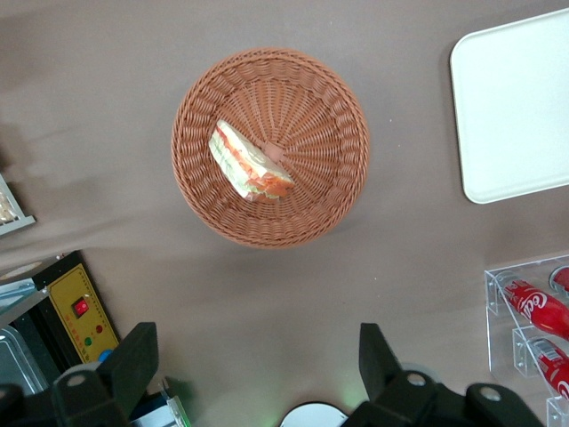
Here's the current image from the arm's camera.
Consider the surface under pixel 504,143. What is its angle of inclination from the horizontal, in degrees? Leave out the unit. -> 0
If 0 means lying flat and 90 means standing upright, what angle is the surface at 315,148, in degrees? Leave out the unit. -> 1
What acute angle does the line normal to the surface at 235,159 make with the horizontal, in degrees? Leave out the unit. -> 38
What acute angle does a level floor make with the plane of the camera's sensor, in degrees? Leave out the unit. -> 15
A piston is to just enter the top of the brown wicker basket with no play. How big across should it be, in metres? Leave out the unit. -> 0.276
